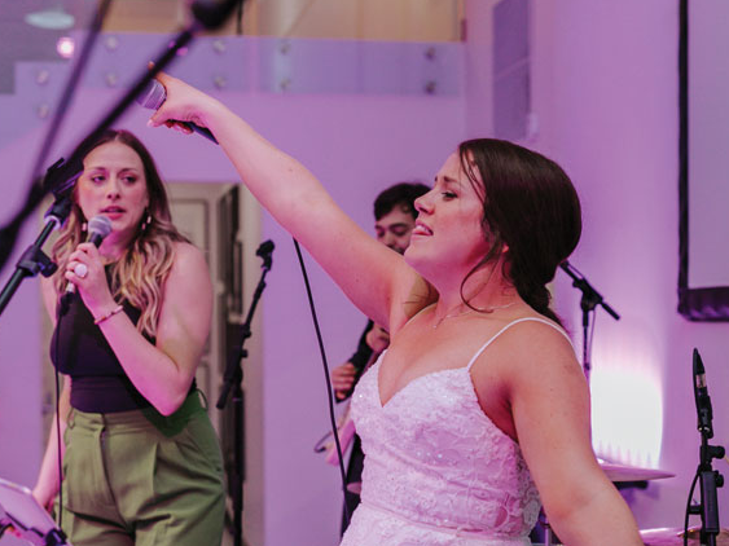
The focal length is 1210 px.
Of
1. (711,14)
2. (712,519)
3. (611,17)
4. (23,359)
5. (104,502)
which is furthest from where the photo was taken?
(23,359)

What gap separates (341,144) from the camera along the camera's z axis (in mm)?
6815

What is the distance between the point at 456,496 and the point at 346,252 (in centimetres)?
53

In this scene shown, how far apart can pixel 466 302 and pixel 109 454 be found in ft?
3.83

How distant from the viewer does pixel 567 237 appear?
2.28 meters

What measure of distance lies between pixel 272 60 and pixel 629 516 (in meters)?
5.38

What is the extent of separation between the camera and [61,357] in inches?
120

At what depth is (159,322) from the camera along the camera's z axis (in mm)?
3054

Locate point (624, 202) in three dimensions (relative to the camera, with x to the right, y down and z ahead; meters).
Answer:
(1.15, -0.31, 5.36)

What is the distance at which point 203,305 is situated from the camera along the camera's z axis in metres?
3.11

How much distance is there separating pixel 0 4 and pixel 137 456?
417cm

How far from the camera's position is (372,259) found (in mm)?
2379

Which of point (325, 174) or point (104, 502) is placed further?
point (325, 174)

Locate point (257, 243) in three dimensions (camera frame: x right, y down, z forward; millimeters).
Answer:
(-616, -164, 7061)

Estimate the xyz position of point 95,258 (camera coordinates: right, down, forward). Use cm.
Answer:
(-60, -3, 276)

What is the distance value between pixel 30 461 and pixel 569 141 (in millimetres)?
3284

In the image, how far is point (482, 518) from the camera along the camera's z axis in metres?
2.08

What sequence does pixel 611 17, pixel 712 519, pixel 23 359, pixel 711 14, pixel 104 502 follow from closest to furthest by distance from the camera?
pixel 712 519, pixel 104 502, pixel 711 14, pixel 611 17, pixel 23 359

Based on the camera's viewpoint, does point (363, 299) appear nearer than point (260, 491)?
Yes

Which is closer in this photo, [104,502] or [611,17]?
[104,502]

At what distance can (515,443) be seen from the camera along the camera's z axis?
6.84ft

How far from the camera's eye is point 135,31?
663cm

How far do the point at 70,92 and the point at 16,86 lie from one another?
552cm
